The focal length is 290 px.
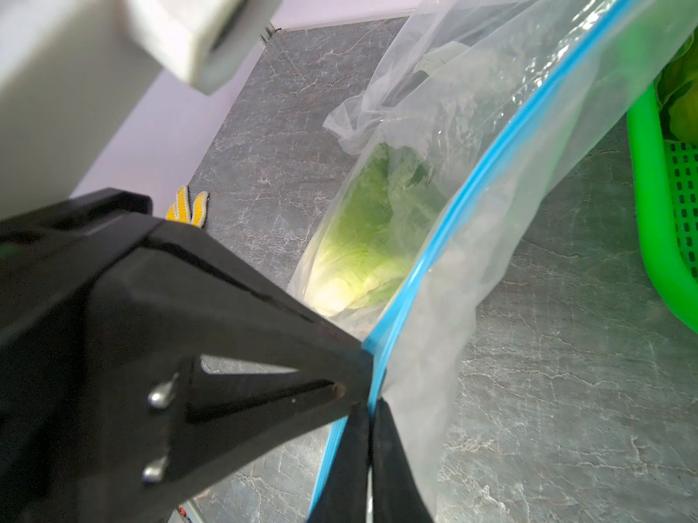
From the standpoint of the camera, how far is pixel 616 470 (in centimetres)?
20.1

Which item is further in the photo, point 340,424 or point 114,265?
point 340,424

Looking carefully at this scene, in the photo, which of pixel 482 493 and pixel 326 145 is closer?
pixel 482 493

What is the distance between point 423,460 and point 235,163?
51.9 centimetres

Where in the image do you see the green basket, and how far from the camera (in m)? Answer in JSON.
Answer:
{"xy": [671, 281], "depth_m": 0.146}

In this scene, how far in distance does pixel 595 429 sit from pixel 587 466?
0.03 metres

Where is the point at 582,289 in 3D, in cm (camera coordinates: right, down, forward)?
(20.1, 2.2, 24.1)

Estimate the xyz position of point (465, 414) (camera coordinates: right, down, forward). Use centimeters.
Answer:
(10.3, 12.5, 25.6)

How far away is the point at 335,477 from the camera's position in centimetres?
6.7

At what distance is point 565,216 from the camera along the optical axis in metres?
0.26

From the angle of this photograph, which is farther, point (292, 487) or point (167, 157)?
point (167, 157)

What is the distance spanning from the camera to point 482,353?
26.3 cm

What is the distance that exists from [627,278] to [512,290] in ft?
0.28

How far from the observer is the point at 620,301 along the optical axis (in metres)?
0.23

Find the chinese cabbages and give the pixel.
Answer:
(370,235)

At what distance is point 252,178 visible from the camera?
51.0 cm

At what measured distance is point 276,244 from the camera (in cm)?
43.2

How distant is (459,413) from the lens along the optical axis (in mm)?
258

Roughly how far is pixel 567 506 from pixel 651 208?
20.1 cm
